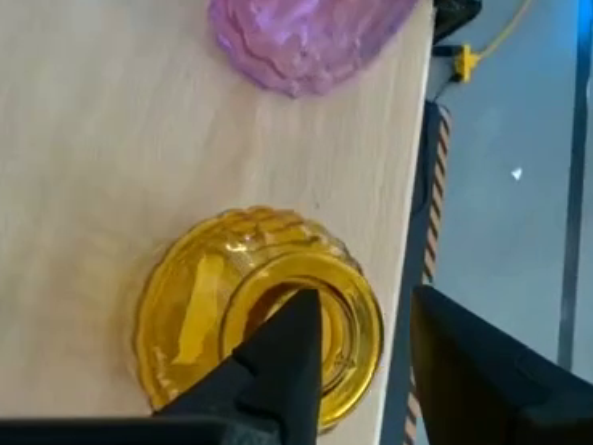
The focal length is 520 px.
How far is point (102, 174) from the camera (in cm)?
18.0
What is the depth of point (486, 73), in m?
1.637
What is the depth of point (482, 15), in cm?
166.3
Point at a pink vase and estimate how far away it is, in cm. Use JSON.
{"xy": [307, 2], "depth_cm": 16.9}
